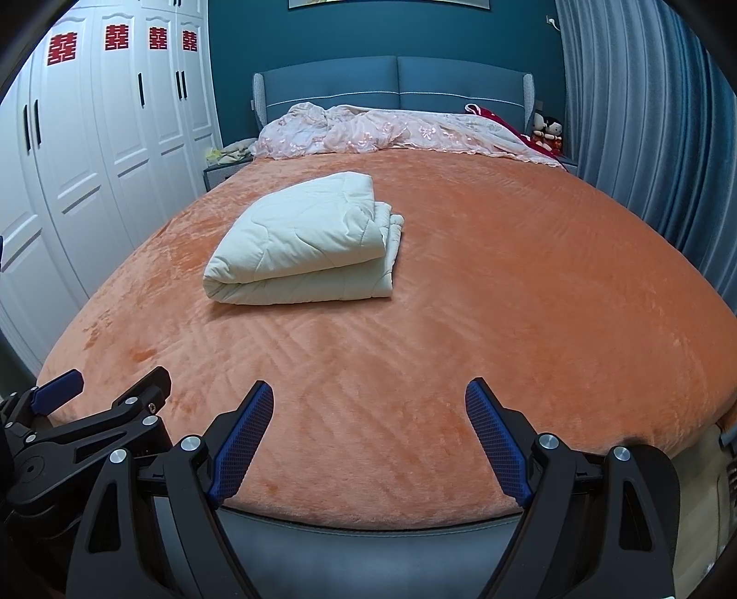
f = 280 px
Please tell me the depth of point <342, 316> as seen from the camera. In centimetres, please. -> Approximately 35.9 centimetres.
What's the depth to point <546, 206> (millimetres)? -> Approximately 670 millimetres.
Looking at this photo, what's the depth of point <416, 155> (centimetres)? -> Approximately 116.0 centimetres.
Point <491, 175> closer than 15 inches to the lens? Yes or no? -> No.
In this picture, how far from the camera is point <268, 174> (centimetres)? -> Approximately 104.4 centimetres.
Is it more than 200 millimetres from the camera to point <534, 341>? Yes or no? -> Yes.
